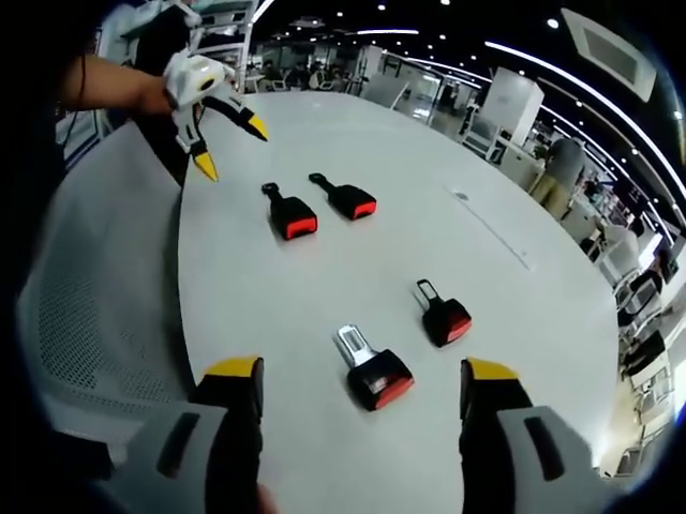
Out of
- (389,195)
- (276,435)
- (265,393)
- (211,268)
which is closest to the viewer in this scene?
(276,435)

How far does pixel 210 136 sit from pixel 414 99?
545.2 centimetres

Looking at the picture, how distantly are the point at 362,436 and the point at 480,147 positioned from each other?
315.9 centimetres

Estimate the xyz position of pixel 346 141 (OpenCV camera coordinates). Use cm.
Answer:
(-1.2, -35.9, 61.2)

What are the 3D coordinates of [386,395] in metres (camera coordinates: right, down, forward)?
(0.032, 0.119, 0.175)

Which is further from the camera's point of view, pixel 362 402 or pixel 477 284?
pixel 477 284

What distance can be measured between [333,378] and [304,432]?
0.06m

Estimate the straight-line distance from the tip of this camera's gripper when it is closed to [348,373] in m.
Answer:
0.08

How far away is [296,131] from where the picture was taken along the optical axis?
24.64 inches

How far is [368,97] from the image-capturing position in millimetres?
1543

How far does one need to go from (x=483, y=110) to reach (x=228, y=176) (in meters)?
5.43

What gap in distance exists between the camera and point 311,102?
3.425ft

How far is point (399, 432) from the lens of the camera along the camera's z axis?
0.556 ft

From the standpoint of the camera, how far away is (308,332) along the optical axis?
22.5 cm

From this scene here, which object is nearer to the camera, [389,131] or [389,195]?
[389,195]

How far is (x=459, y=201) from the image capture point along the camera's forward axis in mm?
493

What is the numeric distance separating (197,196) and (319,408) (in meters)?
0.40

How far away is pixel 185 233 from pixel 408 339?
343 mm

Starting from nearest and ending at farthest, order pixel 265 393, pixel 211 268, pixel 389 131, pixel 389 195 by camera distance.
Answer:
pixel 265 393 → pixel 211 268 → pixel 389 195 → pixel 389 131

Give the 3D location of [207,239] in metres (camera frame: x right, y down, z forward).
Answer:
(-0.206, -0.032, 0.278)

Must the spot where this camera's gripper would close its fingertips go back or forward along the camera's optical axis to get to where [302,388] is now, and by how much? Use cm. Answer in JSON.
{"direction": "forward", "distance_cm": 6.0}

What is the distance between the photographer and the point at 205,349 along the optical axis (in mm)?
185

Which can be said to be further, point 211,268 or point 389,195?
point 389,195

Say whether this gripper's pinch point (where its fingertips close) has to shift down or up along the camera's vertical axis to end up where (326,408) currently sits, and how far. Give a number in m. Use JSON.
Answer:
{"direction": "down", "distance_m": 0.073}

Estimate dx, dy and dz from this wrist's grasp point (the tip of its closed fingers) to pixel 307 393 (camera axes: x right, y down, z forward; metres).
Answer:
(-0.045, 0.061, 0.058)

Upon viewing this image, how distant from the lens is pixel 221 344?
0.636ft

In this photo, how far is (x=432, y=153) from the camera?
2.353ft
